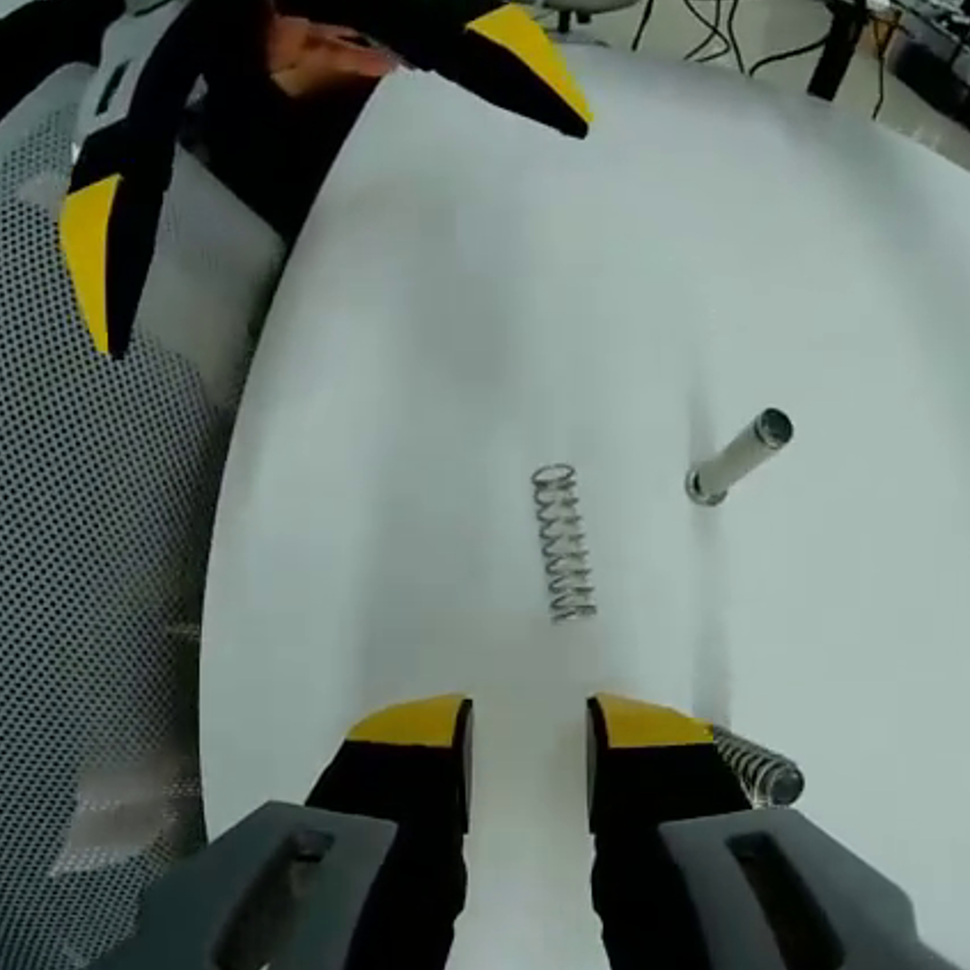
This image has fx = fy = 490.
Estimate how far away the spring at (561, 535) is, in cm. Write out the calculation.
True size ≈ 5.6 cm
Edge pixels: (551, 464), (574, 618)
Size in the image = √((574 - 551)² + (618 - 464)²) = 156 px
Distance from the camera = focal length · true size / size in the image = 490 · 5.6 / 156 = 17.6 cm
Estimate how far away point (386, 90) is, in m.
0.27
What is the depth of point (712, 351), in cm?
19.3
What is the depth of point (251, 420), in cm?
18.6
